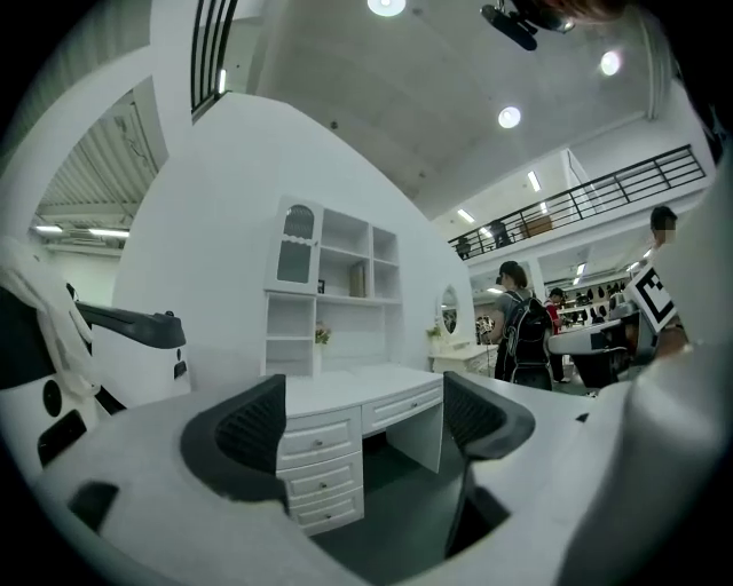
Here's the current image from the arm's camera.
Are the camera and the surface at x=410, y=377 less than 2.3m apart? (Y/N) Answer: Y
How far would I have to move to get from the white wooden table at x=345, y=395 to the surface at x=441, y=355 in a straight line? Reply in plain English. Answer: The segment joining the white wooden table at x=345, y=395 and the surface at x=441, y=355 has a length of 1.36m.
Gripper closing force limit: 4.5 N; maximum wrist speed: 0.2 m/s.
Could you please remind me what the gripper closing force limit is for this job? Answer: The gripper closing force limit is 4.5 N.
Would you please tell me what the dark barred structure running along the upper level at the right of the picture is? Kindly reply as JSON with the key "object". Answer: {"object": "railing"}
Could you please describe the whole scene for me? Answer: This is a wide fisheye view of a large indoor space with pale walls, a high ceiling and round ceiling lights. Dark gripper jaws frame the foreground, and white furniture with drawers and shelves stands beyond them. On the right, several people are standing near other equipment, beneath an upper level.
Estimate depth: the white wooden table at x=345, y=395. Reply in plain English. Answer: The white wooden table at x=345, y=395 has a depth from the camera of 0.71m.
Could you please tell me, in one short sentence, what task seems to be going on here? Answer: The gripper seems to be positioned in front of a piece of white furniture, though it isn't clear that it is handling anything yet.
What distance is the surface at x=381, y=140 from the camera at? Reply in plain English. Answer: The camera depth at the surface at x=381, y=140 is 4.10m.
